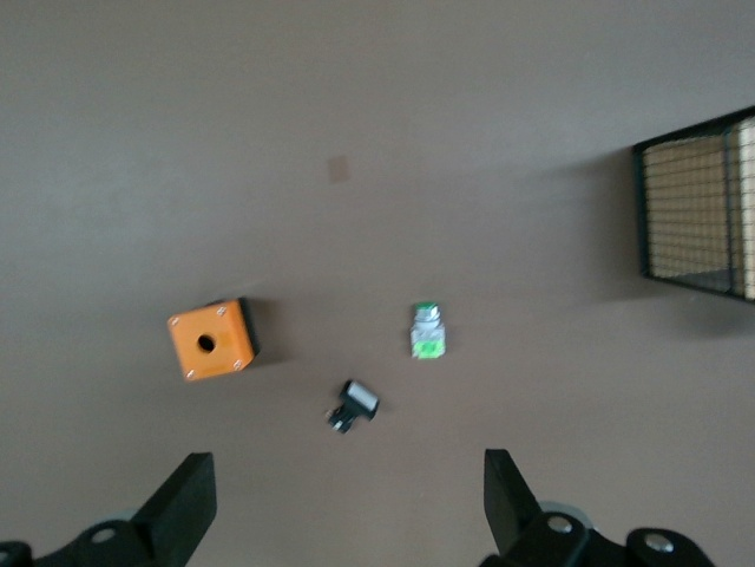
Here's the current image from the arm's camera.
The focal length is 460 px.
1. What is the remaining forward travel for the fingers to reach the orange box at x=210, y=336?
0.359 meters
2. How far left/right must the TCP travel to sit in line with the orange box?
0.186 meters to the left
